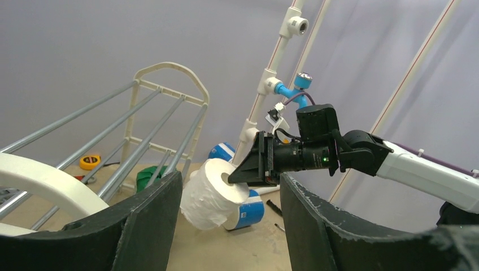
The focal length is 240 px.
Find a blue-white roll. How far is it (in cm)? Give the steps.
Pixel: (247, 215)
Edge pixels: (236, 228), (260, 198)
Size in pixels = sqrt((260 - 236)**2 + (228 - 198)**2) = 38 px
True size ~ 11.5 cm
Distance = focal length * true size / size in pixels = 240 * 11.5 / 38 = 72.6 cm
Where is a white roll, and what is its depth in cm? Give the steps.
Pixel: (212, 197)
Edge pixels: (192, 175), (230, 213)
Size in pixels = sqrt((230 - 192)**2 + (213 - 175)**2) = 54 px
True size ~ 11.0 cm
Distance = focal length * true size / size in pixels = 240 * 11.0 / 54 = 48.9 cm
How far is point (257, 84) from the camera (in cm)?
95.4
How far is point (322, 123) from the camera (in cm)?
43.1
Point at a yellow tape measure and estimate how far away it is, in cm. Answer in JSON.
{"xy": [88, 161], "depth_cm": 76.5}
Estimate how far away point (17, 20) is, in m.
0.548
